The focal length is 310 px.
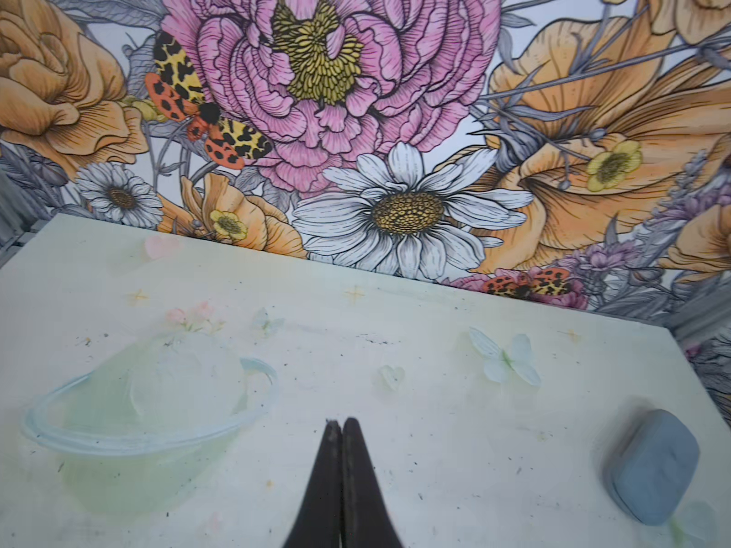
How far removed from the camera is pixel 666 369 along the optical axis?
0.548 meters

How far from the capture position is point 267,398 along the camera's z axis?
0.390 m

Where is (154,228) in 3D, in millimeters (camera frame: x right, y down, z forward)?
(-368, -74, 507)

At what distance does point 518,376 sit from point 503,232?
20.5cm

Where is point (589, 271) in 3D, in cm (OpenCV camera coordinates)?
(37.2, -0.6, 54.3)

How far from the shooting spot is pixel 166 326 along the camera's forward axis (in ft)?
1.363

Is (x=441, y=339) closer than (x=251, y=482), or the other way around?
(x=251, y=482)

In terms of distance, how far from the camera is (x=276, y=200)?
45.1 cm

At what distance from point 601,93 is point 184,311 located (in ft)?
1.873

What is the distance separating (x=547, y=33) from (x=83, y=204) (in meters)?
0.669

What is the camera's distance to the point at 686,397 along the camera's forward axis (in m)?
0.524

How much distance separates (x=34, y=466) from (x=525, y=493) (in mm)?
546

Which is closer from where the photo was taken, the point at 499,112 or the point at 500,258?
the point at 499,112

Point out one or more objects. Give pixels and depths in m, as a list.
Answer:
- blue-grey oblong block [649,467]: 0.405 m

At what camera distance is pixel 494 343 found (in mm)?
511

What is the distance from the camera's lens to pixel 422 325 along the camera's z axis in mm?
503

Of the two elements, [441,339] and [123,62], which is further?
[441,339]

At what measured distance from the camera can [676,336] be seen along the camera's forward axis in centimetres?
62.9
